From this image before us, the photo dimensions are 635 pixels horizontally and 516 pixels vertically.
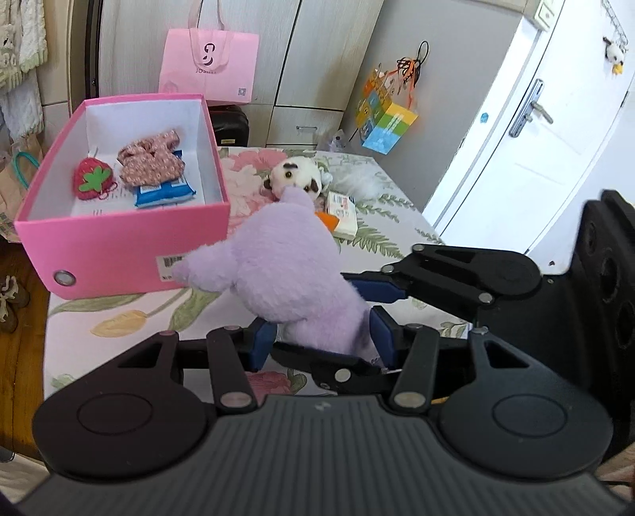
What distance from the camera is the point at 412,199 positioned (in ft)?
3.148

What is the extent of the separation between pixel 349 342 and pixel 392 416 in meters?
0.091

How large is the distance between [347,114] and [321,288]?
4.276 ft

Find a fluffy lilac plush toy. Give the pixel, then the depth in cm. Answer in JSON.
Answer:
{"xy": [293, 269], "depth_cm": 14.0}

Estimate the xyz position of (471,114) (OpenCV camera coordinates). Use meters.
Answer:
(0.426, -0.367, 0.698)

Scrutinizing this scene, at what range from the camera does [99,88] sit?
0.719 m

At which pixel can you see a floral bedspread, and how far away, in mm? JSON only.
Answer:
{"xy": [131, 313], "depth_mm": 245}

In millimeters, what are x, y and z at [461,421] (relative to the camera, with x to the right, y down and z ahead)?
(29, 37, 49)

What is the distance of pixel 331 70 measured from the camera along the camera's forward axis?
1086mm

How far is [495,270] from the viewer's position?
15.8cm

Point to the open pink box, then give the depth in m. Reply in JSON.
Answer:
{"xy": [118, 253], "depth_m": 0.214}

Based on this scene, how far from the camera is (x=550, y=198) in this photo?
1066 millimetres

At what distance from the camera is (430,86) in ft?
2.689

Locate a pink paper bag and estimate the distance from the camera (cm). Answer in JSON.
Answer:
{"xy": [210, 63], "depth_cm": 77.5}

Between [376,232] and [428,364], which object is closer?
[428,364]

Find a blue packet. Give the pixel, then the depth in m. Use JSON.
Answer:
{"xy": [164, 193], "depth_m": 0.345}

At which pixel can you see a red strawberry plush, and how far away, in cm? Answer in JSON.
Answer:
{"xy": [92, 179], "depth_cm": 30.7}

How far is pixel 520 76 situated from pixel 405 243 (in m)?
0.659

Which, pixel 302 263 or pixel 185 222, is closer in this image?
pixel 302 263

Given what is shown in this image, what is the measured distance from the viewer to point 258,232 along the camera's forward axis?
14.7 cm

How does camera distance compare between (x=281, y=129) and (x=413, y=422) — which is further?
(x=281, y=129)

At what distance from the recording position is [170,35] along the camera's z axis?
2.226 feet

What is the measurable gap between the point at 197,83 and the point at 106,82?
1.207 feet
